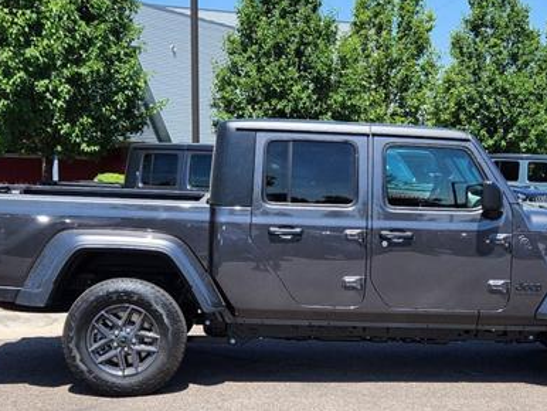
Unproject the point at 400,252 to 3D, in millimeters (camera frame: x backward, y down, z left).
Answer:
(-5191, 338, -904)

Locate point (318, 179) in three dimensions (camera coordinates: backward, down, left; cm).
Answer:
(-534, -19, -33)

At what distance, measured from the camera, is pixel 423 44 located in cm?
2620

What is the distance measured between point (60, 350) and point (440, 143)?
378 centimetres

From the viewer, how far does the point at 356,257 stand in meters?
5.20

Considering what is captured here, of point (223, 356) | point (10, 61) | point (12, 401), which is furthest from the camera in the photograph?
point (10, 61)

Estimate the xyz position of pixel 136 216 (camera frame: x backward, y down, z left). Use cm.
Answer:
(-524, 8, 95)

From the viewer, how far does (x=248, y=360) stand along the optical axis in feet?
20.6

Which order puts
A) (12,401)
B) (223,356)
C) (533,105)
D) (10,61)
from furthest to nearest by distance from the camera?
(533,105) → (10,61) → (223,356) → (12,401)

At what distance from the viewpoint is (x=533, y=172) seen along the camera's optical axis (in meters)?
17.6

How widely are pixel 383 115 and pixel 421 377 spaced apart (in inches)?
775

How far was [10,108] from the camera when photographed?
1412cm

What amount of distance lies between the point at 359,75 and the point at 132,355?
17.7 m

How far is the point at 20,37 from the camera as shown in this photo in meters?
13.9

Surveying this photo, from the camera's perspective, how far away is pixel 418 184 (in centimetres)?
532

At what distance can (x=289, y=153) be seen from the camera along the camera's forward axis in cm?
536

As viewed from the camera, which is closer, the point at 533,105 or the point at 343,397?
the point at 343,397

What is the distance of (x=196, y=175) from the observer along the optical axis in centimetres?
1135

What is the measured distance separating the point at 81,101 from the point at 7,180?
13.6 meters

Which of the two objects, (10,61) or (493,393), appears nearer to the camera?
(493,393)

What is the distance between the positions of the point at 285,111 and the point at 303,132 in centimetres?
1519

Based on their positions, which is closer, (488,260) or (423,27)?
(488,260)

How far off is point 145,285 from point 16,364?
163 centimetres
